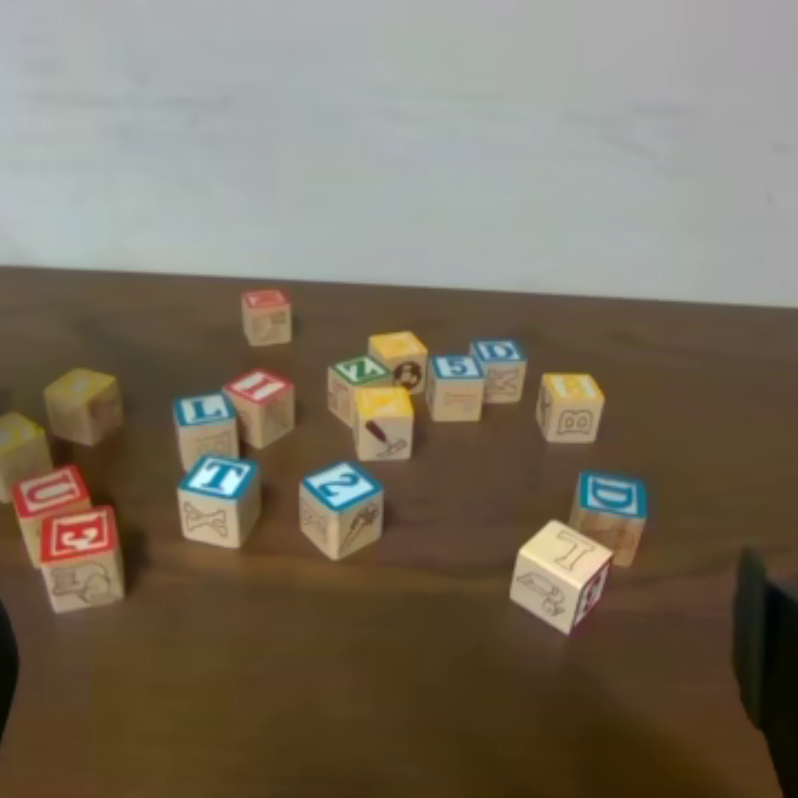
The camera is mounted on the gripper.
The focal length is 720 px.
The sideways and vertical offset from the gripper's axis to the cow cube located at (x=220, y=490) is 6.9 centimeters left and 10.5 centimeters down.
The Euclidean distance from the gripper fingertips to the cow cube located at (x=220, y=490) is 24.5 centimeters.
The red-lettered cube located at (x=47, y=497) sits 32.3 centimeters from the camera.
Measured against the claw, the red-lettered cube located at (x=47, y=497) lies left.
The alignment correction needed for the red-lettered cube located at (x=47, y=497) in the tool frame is 14.6 centimeters left and 10.5 centimeters down.
